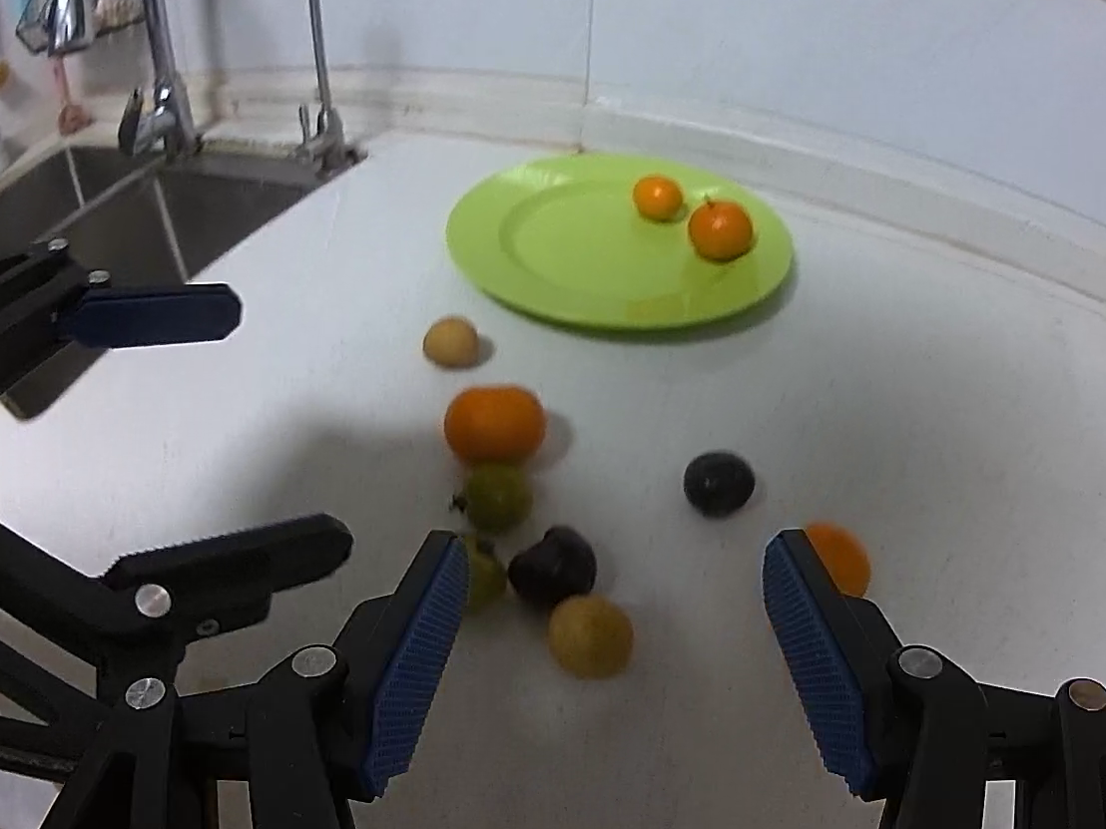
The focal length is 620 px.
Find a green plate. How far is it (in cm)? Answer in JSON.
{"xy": [554, 236], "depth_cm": 39.4}
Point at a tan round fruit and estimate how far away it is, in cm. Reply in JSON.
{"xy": [587, 632], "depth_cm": 18.3}
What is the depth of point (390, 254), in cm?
37.9
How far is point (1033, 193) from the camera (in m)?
0.407
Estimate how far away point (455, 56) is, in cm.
50.6
